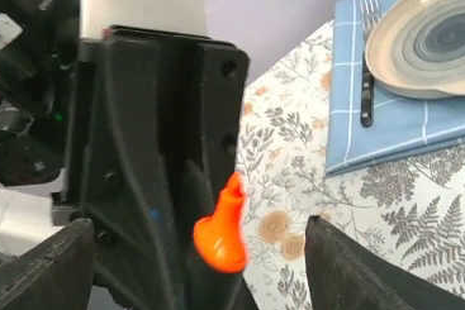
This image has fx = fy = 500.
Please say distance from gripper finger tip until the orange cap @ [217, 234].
Approx. 13 mm.

